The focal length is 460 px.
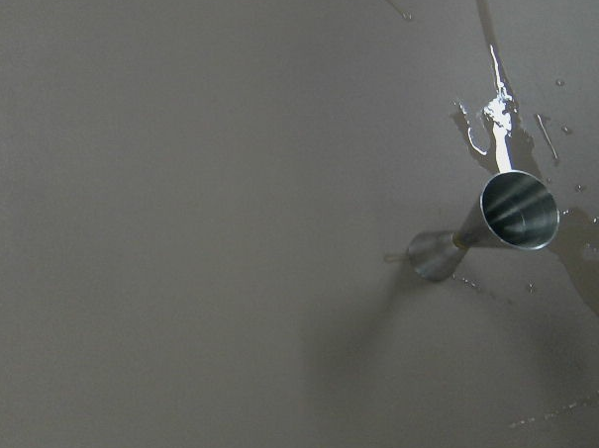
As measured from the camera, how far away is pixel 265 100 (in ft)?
1.27

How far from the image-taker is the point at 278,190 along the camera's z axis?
0.37 metres

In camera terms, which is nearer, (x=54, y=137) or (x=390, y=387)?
(x=390, y=387)

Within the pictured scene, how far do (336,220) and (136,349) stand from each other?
0.17 metres

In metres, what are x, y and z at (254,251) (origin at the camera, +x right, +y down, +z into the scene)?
(-0.034, 0.021, 0.349)

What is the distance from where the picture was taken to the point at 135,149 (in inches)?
14.20

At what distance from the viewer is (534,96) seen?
1.394 ft

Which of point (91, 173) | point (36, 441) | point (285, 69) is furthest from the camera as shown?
point (285, 69)

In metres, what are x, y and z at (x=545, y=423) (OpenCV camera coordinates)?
(0.181, 0.148, 0.338)

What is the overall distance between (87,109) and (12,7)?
11.8 centimetres

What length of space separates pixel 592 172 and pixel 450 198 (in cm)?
13.9

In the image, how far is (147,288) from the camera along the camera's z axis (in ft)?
1.08

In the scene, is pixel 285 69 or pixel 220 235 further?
pixel 285 69

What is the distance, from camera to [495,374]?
345mm

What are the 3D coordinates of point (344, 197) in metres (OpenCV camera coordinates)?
(0.036, -0.022, 0.371)

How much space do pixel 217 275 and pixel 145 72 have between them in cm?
18.2

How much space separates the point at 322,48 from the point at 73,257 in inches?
10.58

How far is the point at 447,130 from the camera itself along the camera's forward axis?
1.319ft

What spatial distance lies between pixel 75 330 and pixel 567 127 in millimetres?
442

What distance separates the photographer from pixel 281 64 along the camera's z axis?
1.315 feet

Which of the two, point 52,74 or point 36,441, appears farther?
point 52,74

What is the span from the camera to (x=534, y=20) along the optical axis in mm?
453

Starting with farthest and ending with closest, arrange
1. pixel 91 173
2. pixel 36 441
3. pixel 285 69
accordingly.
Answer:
pixel 285 69
pixel 91 173
pixel 36 441
